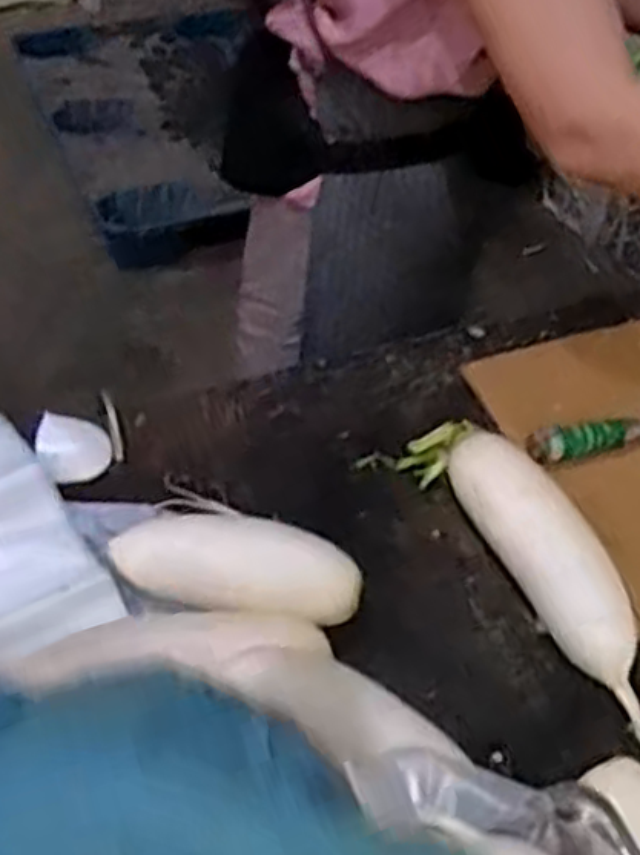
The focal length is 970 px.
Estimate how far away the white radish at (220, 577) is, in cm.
66.2
